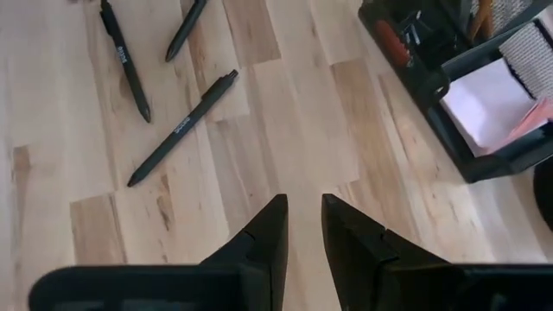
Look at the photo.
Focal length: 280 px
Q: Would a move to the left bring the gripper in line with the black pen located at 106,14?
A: yes
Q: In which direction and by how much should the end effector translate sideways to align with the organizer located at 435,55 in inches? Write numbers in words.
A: five inches right
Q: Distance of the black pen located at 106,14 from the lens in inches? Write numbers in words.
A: eleven inches
